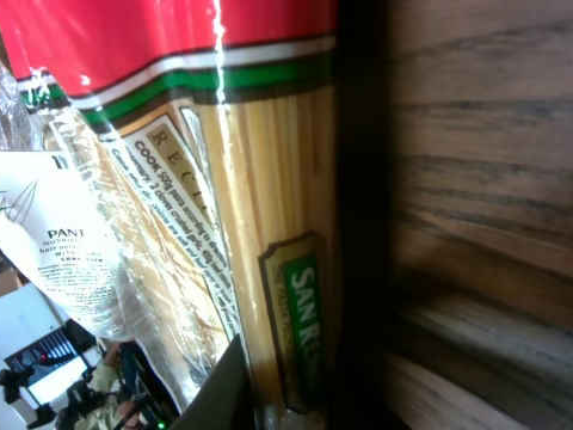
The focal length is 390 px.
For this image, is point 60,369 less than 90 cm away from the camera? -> No.
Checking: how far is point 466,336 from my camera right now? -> About 7.2 cm.
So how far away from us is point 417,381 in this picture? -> Point 417,381 sits about 9.0 cm away.
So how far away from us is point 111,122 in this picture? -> Point 111,122 sits about 8.9 cm away.
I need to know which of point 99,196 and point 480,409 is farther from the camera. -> Point 99,196 lies farther out.
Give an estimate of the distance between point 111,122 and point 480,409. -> Approximately 10.1 cm.
